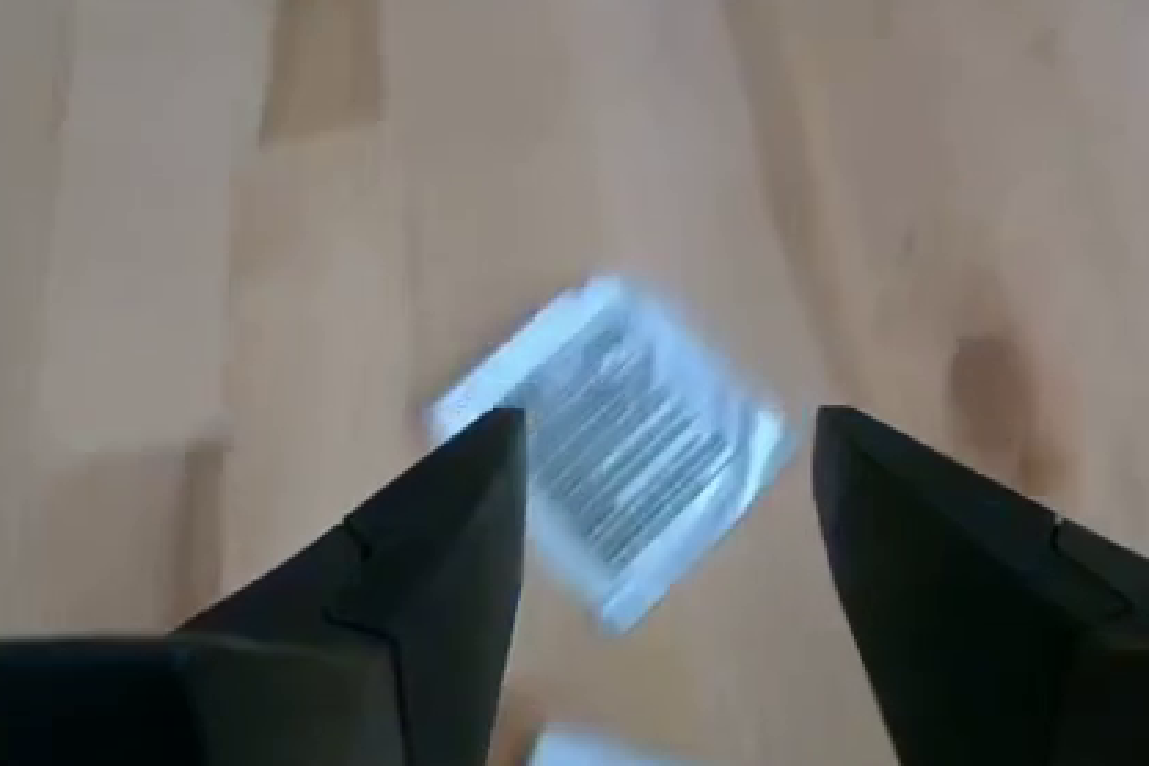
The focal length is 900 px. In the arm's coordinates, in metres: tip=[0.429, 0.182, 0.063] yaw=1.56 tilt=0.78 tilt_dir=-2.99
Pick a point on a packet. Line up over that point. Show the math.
Packet: pixel (610, 444)
Going straight down, the gripper lands at: (706, 524)
Gap right in the picture ~ -0.018 m
Gap up in the picture ~ 0.015 m
Picture right, in the arm's axes = (cos(yaw), sin(yaw)) = (cos(1.56), sin(1.56)) = (0.011, 1.000)
Picture up, in the arm's axes = (-sin(yaw), cos(yaw)) = (-1.000, 0.011)
Move = gap right * picture right + gap up * picture up = -0.018 * (0.011, 1.000) + 0.015 * (-1.000, 0.011) = (-0.015, -0.018) m
Target = tip + move = (0.429, 0.182) + (-0.015, -0.018) = (0.414, 0.164) m
Length of the move = sqrt((-0.015)**2 + (-0.018)**2) = 0.023 m
Already lined up (within 0.02 m)? 0.023 >= 0.02, so no
